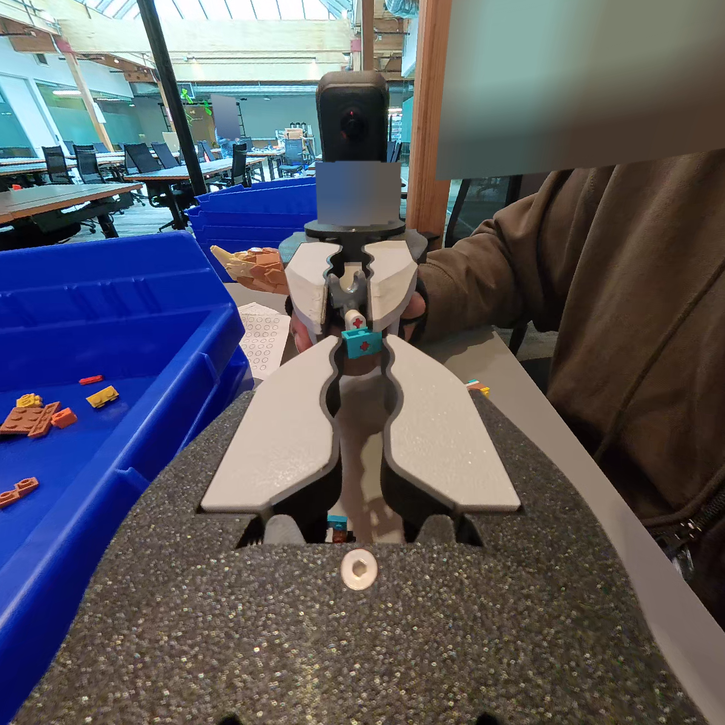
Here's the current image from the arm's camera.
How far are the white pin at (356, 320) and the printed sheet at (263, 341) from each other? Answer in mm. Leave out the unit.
203
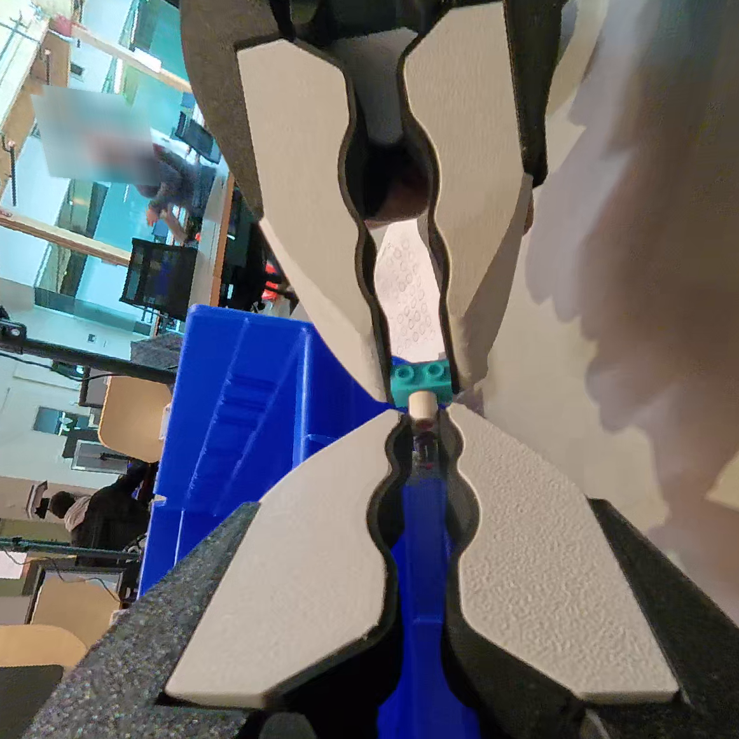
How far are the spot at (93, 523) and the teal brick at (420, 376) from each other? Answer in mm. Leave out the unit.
3739
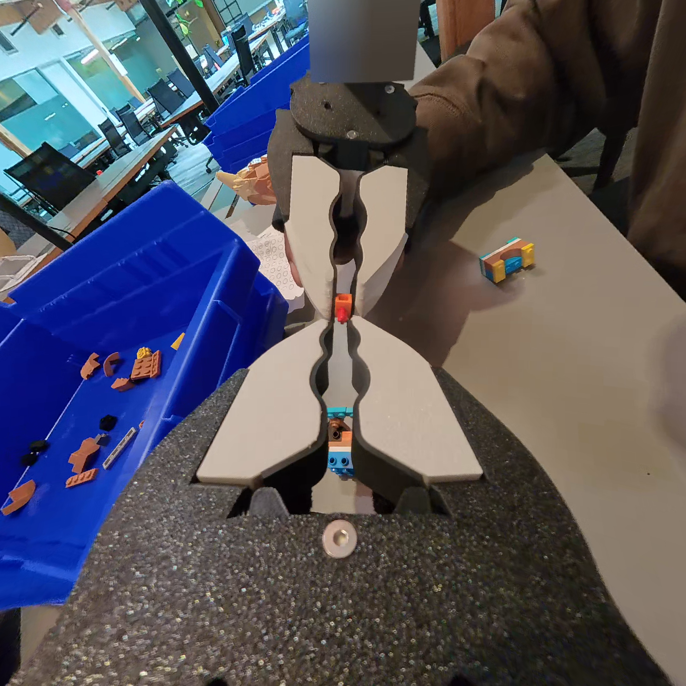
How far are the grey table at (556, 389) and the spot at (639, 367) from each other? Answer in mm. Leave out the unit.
43
